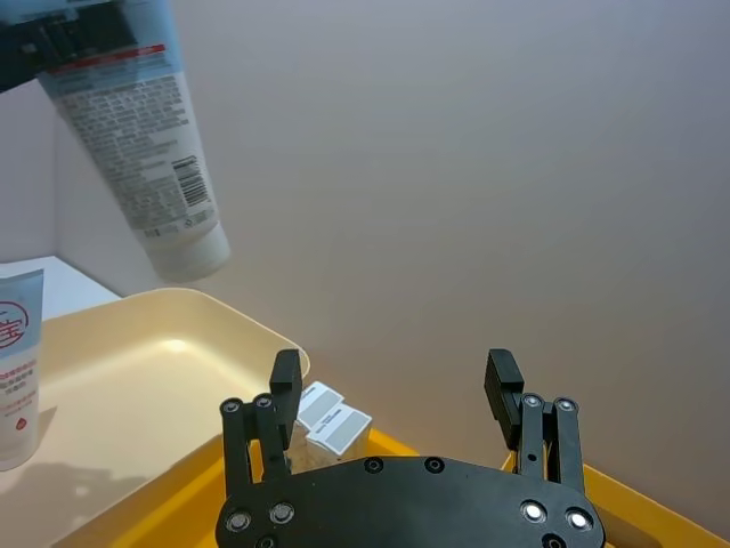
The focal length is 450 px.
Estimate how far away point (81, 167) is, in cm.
68.0
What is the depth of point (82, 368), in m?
0.52
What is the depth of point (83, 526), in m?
0.29
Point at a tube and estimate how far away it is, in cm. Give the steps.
Position in the image: (122, 99)
Endpoints: (106, 54), (162, 277)
Size in the image = sqrt((162 - 106)**2 + (277 - 54)**2) = 230 px
Real size ~ 12.0 cm
Distance from the camera = focal length * real size / size in the image = 450 * 12.0 / 230 = 23.5 cm
